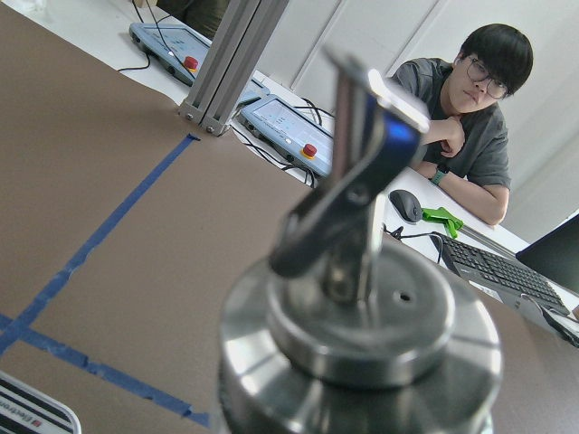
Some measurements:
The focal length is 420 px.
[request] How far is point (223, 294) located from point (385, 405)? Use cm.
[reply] 28.9 centimeters
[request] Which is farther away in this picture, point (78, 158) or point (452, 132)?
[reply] Point (452, 132) is further.
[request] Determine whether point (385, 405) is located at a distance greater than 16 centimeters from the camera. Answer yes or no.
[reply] No.
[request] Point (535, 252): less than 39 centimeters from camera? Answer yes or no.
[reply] No.
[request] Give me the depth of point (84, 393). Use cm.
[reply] Around 26.6 centimeters.
